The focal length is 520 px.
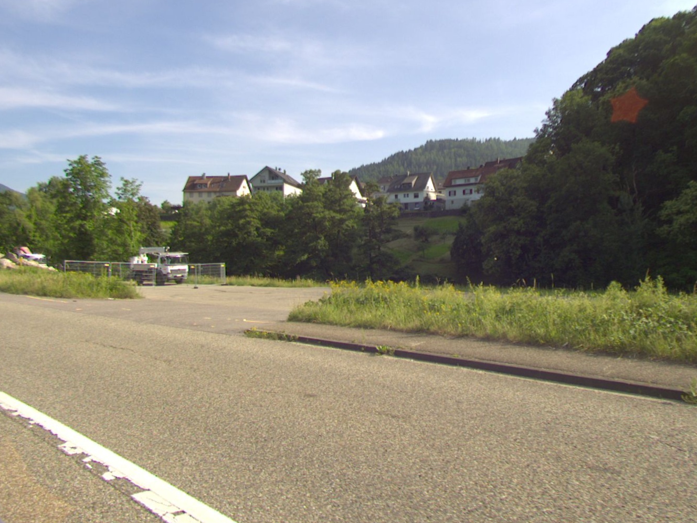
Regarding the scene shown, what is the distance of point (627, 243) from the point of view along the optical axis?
6648 centimetres

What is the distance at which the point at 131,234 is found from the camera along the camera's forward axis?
213ft

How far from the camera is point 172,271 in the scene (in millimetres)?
50993

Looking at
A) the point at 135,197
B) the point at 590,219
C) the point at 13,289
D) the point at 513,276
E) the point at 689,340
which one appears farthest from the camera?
the point at 513,276

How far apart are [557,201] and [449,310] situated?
69.4 meters

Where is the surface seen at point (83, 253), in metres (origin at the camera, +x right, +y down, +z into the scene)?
(-32.54, -0.97, 67.77)

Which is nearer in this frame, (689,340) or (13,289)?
(689,340)

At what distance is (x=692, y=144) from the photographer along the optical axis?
210 feet

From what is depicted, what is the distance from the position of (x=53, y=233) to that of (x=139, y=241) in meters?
10.7

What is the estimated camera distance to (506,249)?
247 ft

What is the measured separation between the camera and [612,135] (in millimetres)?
72598

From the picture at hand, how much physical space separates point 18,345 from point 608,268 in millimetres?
69874

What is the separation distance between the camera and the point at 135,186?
2530 inches

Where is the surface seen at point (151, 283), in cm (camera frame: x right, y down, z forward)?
(-1877, 206, 5235)

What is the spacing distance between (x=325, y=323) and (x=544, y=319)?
4.42 m

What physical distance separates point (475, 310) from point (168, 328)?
6.54 metres

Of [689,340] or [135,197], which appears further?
[135,197]

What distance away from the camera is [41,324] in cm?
1335

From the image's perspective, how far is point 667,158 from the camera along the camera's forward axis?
66.1 m

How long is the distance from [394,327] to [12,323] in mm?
10046

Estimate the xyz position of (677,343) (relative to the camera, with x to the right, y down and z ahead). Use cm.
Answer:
(414, 100, 628)

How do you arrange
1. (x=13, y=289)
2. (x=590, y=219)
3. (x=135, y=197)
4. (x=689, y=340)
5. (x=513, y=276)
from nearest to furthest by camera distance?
(x=689, y=340) → (x=13, y=289) → (x=135, y=197) → (x=590, y=219) → (x=513, y=276)

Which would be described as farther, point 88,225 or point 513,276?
point 513,276
